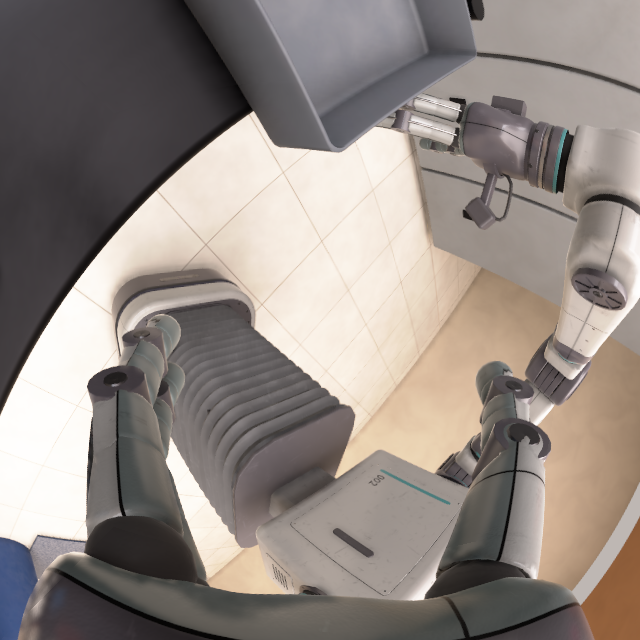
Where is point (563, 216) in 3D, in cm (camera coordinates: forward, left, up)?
(106.4, -115.0, 48.9)

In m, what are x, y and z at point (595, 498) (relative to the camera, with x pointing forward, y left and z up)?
(1.726, -2.667, -1.728)

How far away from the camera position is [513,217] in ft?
4.352

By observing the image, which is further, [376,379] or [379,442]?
[379,442]

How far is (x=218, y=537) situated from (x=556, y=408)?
3539mm

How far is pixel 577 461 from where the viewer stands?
6.596ft

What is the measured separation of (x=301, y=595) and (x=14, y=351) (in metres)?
0.207

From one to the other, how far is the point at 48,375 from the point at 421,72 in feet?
4.270

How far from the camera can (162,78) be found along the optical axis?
0.378 feet

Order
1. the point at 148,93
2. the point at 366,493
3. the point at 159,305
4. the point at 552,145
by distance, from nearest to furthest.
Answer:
the point at 148,93, the point at 552,145, the point at 366,493, the point at 159,305

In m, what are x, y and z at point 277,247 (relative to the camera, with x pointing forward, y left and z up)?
(1.290, 0.184, 0.314)

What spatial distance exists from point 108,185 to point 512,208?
1678mm

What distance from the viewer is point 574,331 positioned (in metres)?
0.240

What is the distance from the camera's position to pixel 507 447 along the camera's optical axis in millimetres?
67

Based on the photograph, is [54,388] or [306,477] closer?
[306,477]

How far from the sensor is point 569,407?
7.561ft

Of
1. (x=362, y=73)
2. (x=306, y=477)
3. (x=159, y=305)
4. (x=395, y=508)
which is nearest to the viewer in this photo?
(x=362, y=73)

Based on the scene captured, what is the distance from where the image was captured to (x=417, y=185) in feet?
5.790

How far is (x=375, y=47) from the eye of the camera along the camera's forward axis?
0.600ft

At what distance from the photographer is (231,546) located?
8.333 ft

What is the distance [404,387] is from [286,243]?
2395 millimetres

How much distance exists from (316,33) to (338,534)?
1.985 ft

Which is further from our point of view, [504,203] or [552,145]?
[504,203]
